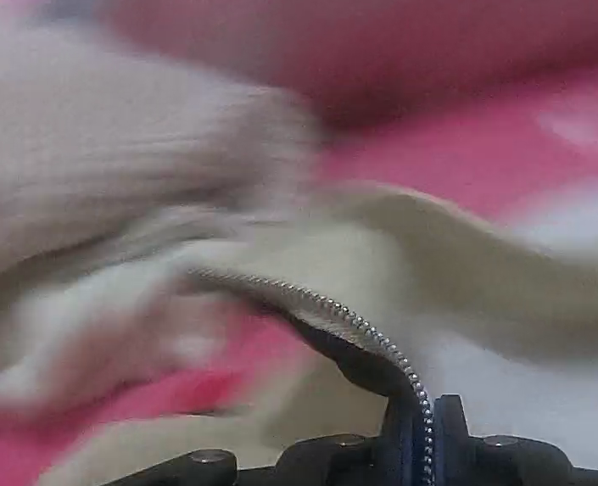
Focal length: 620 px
**For this image, is point (7, 185) less than 20 cm away from the camera?
A: No
B: Yes**
A

**Is point (2, 282) or point (268, 99) the nearer one?
A: point (268, 99)
B: point (2, 282)**
B

**Depth estimate for point (127, 397), please.
A: 34 cm
B: 18 cm**
A

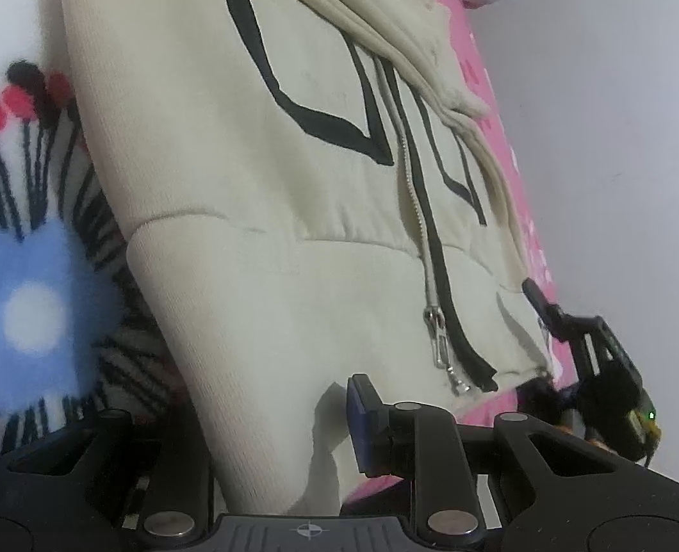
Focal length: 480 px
**For this image, is point (122, 194) less than 7 cm away from the camera?
A: No
B: Yes**
A

**Is point (286, 321) or point (601, 259) the nearer one?
A: point (286, 321)
B: point (601, 259)**
A

**Depth estimate for point (467, 160), please.
A: 22 cm
B: 45 cm
C: 10 cm**
B

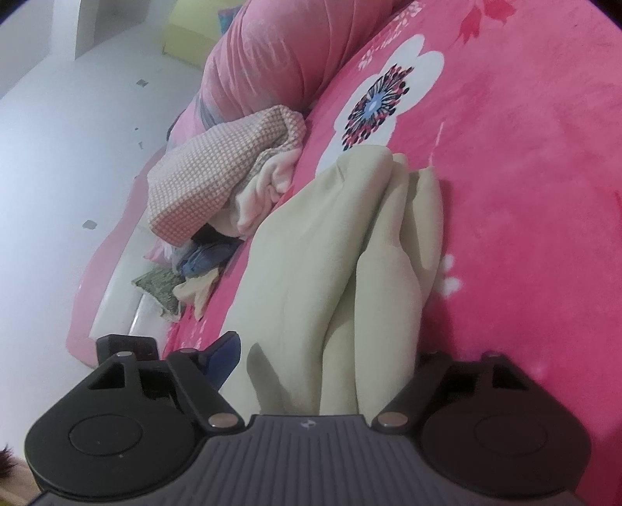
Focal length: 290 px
**For this image, is point (257, 69) less than 90 cm away from the camera?
A: Yes
B: No**
A

**Is point (484, 257) or point (79, 359) the nearer one?
A: point (484, 257)
B: point (79, 359)**
A

**Depth estimate for point (252, 159), please.
A: 13 cm
B: 110 cm
C: 55 cm
D: 27 cm**
C

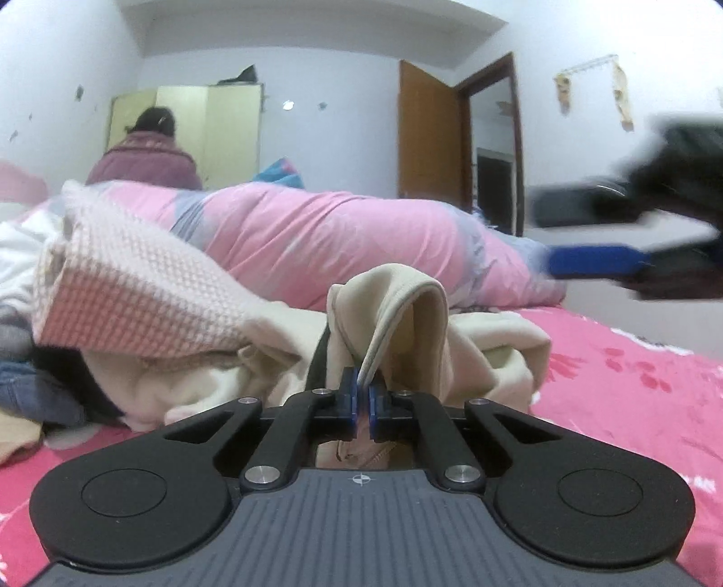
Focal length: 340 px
**For this image, is point (453, 217) less than 130 cm away from the camera?
A: Yes
B: No**
A

**Is point (454, 259) or point (108, 129) the nearer one?
A: point (108, 129)
B: point (454, 259)**
B

**Depth estimate for point (146, 305), please.
A: 29 cm
B: 21 cm
C: 14 cm
D: 10 cm**
A

